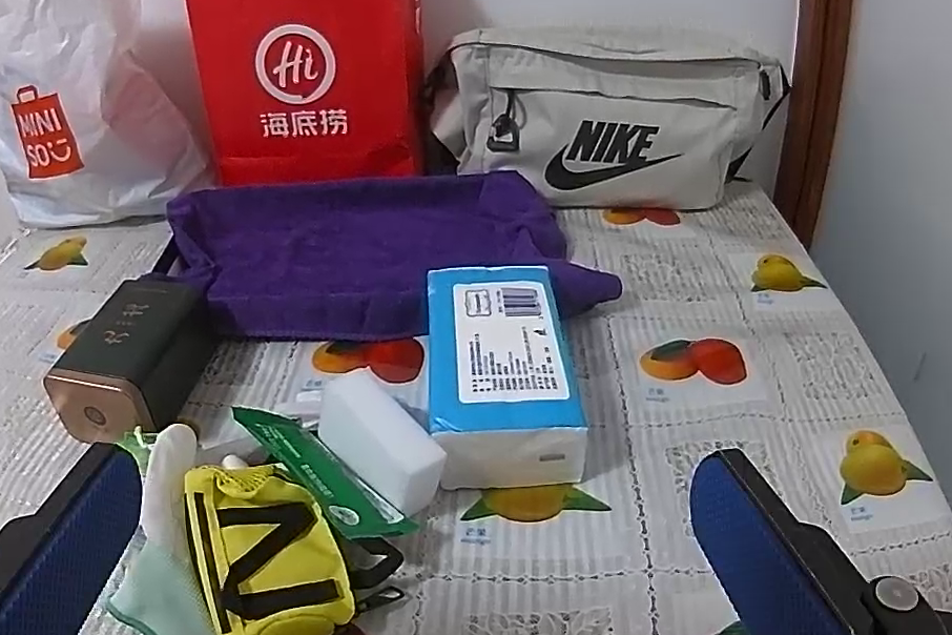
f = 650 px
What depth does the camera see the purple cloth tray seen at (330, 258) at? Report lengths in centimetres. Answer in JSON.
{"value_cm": 60.0}
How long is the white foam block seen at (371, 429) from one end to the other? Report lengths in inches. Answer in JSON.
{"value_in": 3.5}
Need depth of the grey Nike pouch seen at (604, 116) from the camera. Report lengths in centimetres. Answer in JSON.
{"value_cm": 61.5}
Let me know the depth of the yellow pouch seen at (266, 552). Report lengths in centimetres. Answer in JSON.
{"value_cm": 29.7}
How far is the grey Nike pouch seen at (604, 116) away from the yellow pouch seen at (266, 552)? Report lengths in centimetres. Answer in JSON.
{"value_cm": 50.5}
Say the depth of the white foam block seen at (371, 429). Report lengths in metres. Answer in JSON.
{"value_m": 0.347}
